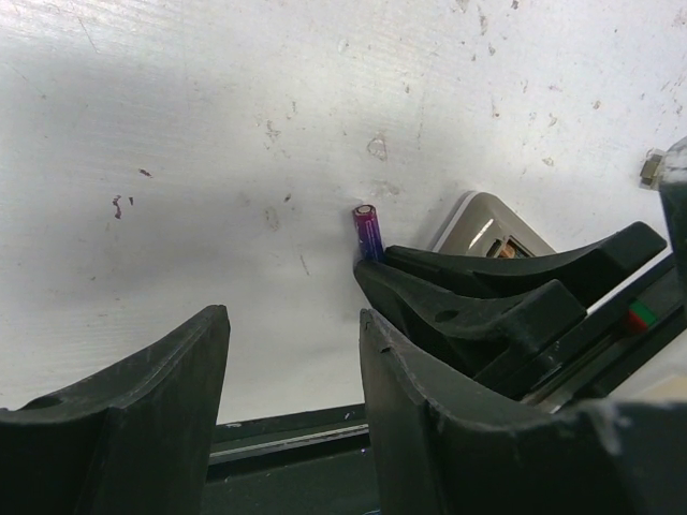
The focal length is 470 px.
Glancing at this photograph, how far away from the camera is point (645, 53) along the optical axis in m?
0.29

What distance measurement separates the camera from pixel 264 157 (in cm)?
18.8

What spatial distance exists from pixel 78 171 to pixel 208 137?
0.156 ft

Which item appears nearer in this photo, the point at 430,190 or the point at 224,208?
the point at 224,208

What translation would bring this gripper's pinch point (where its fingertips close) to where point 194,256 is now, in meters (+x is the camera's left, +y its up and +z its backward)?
(0.045, 0.019, -0.040)

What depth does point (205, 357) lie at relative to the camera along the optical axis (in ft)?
0.38

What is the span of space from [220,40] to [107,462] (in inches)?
5.85

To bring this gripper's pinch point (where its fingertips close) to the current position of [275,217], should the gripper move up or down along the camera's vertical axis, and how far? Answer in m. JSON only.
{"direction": "up", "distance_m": 0.036}

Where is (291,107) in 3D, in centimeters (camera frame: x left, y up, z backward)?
(2.1, 6.0, -18.7)

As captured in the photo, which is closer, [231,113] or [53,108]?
[53,108]

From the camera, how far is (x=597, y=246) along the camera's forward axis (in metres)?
0.14

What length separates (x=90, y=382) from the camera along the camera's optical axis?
3.22 inches

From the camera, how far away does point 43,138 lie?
0.478 ft

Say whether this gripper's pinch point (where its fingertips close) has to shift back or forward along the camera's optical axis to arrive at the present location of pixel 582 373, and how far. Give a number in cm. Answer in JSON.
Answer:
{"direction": "back", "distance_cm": 2.6}

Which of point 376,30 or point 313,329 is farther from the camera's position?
point 313,329

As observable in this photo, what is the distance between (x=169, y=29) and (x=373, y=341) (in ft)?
0.41

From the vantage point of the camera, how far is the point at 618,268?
0.14 m

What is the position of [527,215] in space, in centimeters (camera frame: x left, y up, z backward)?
(-11.0, 2.6, -28.9)

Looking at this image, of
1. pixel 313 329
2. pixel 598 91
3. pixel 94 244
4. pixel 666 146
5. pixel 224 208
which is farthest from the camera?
pixel 666 146

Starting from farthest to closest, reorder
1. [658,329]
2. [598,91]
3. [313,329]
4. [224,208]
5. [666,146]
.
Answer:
[666,146]
[598,91]
[313,329]
[224,208]
[658,329]

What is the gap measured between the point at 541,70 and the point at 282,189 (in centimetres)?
15.6

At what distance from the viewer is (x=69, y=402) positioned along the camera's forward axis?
0.223 ft

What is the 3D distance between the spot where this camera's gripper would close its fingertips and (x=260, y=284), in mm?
65

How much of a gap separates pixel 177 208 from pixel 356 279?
0.09 m

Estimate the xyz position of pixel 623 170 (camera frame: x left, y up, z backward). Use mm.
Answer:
(-186, 58, -323)

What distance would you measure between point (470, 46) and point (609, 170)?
0.504 ft

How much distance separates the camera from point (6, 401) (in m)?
0.17
